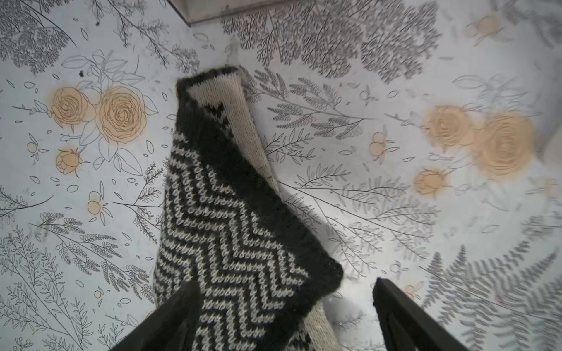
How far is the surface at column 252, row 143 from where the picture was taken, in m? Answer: 0.142
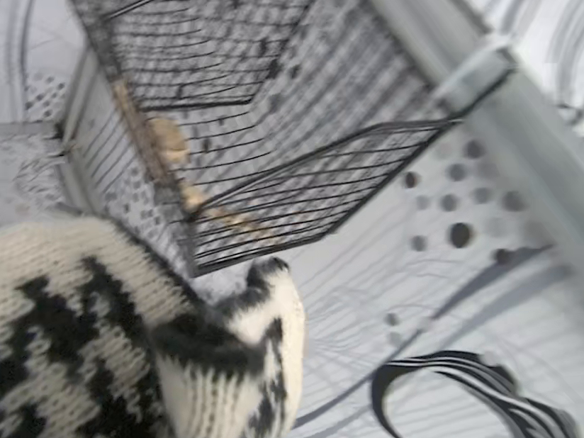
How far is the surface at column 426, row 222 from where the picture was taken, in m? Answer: 0.337
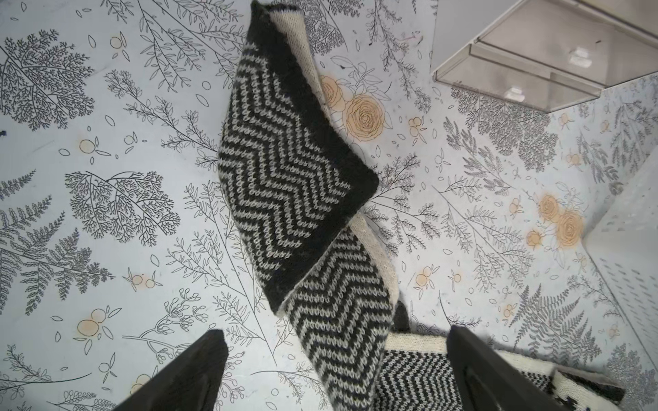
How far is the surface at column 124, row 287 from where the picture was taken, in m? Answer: 0.171
